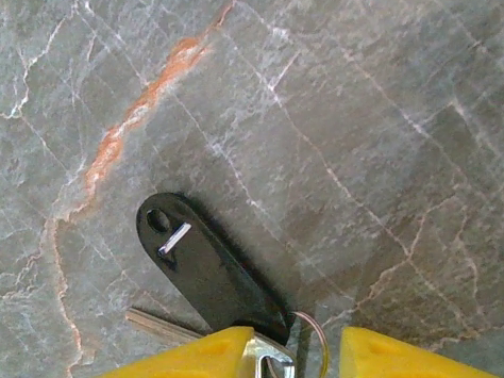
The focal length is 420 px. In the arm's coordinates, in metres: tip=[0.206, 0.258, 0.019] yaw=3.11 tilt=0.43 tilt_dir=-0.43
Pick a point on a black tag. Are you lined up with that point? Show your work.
Black tag: at (208, 262)
Going straight down, the gripper lands at: (306, 334)
Gap right in the image ≈ -0.023 m
Gap up in the image ≈ 0.015 m
Image right, in the arm's axes = (cos(yaw), sin(yaw)) = (cos(3.11), sin(3.11)) = (-1.000, 0.032)
Image up, in the arm's axes = (-sin(yaw), cos(yaw)) = (-0.032, -1.000)
Move = gap right × image right + gap up × image up = -0.023 × (-1.000, 0.032) + 0.015 × (-0.032, -1.000) = (0.023, -0.016) m
New position = tip + move = (0.206, 0.258) + (0.023, -0.016) = (0.229, 0.242) m
Distance to move = √(0.023² + (-0.016)²) = 0.028 m
Lined up (within 0.02 m)? 0.028 ≥ 0.02, so no
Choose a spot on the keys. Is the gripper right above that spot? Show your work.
Keys: at (273, 374)
Going straight down, the gripper lands at: (306, 334)
Gap right in the image ≈ -0.007 m
Gap up in the image ≈ -0.011 m
Image right, in the arm's axes = (cos(yaw), sin(yaw)) = (cos(3.11), sin(3.11)) = (-1.000, 0.032)
Image up, in the arm's axes = (-sin(yaw), cos(yaw)) = (-0.032, -1.000)
Move = gap right × image right + gap up × image up = -0.007 × (-1.000, 0.032) + (-0.011) × (-0.032, -1.000) = (0.007, 0.011) m
New position = tip + move = (0.206, 0.258) + (0.007, 0.011) = (0.213, 0.269) m
Distance to move = √(0.007² + 0.011²) = 0.013 m
Lined up (within 0.02 m)? 0.013 < 0.02, so yes
